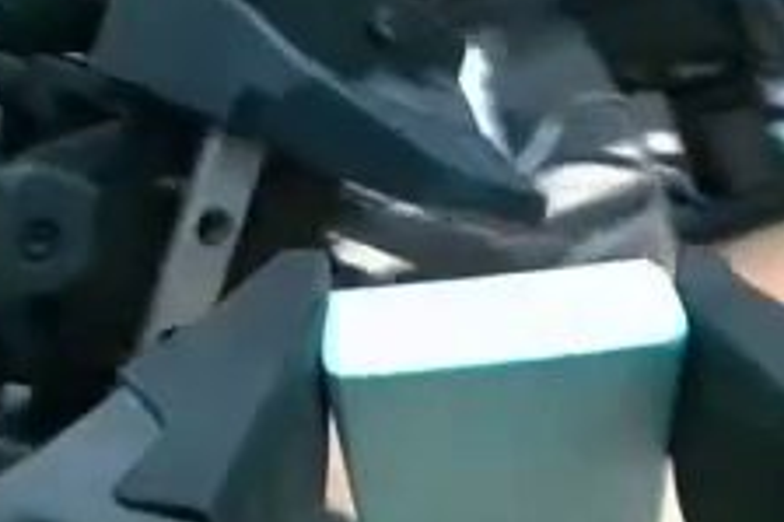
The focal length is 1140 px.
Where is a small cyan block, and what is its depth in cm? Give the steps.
Pixel: (502, 373)
Opposite edges: (342, 440), (673, 405)
Apparent span = √((673 - 342)² + (440 - 405)²) = 333 px
Actual span ≈ 2.7 cm
Distance from the camera = focal length · actual span / apparent span = 1140 · 2.7 / 333 = 9.2 cm
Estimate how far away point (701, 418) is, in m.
0.092
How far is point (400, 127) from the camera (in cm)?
17.2
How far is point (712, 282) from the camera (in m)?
0.097
